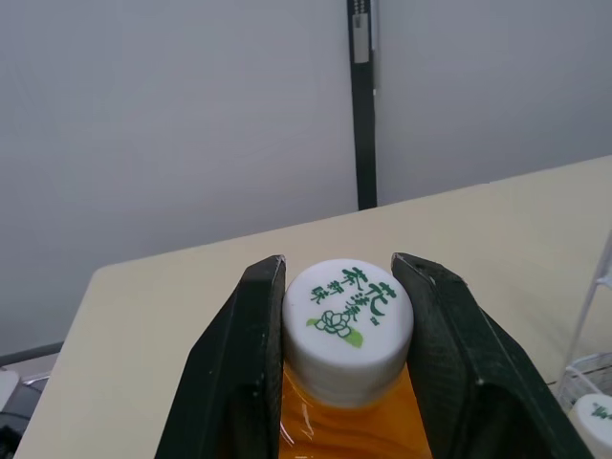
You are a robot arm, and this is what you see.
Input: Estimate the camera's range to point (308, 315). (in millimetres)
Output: 79 mm
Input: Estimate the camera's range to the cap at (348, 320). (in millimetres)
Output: 77 mm
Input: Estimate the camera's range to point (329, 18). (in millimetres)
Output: 616 mm
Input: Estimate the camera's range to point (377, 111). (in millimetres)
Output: 735 mm
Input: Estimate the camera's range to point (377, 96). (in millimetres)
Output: 717 mm
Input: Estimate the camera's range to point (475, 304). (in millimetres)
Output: 69 mm
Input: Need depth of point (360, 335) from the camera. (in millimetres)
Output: 75 mm
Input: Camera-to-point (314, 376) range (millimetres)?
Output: 76 mm
